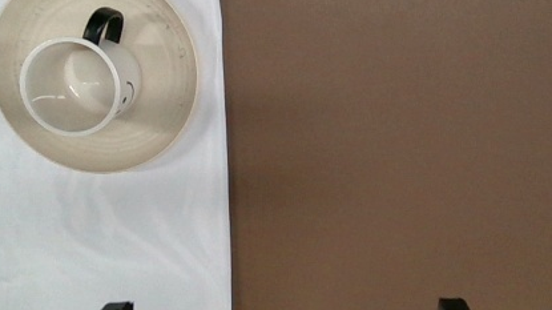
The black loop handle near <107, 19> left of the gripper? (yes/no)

Yes.

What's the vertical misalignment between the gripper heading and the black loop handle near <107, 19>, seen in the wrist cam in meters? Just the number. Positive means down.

-0.120

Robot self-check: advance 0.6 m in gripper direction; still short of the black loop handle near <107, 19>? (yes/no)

No.

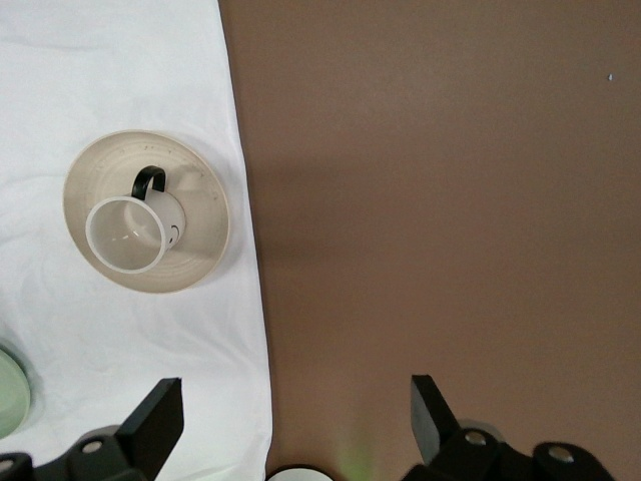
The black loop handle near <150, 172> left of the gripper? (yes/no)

Yes.

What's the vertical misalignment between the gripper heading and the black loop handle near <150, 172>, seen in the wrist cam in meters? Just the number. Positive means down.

-0.108

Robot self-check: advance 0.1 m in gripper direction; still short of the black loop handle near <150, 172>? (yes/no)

Yes.

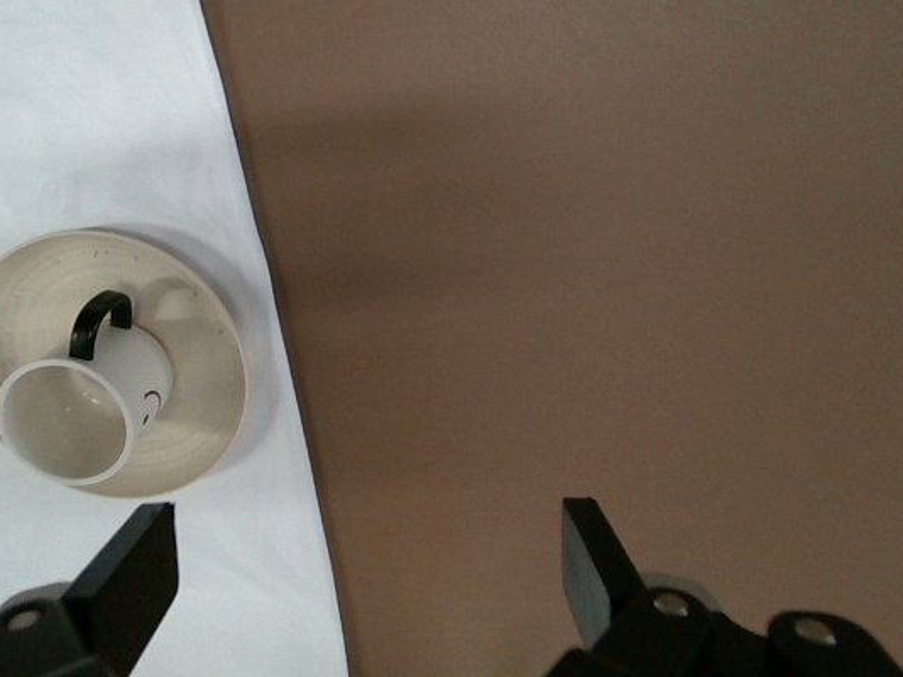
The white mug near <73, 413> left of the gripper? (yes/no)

Yes.

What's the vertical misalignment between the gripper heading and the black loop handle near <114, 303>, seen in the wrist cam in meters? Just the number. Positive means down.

-0.003

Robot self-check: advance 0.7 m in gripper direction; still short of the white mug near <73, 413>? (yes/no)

No.

